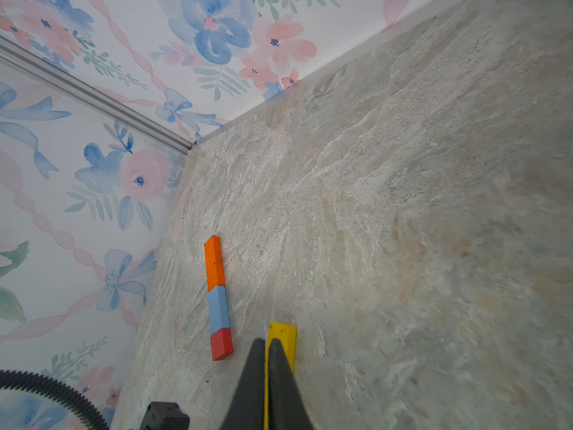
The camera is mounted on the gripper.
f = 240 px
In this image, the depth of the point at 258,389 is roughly 7 cm.
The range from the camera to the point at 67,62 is 48 cm.
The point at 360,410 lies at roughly 20 cm from the camera.
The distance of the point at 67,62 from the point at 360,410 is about 75 cm.
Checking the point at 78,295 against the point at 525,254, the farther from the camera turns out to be the point at 78,295.
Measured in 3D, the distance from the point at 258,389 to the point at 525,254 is 19 cm.
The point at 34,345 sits 47 cm from the camera.
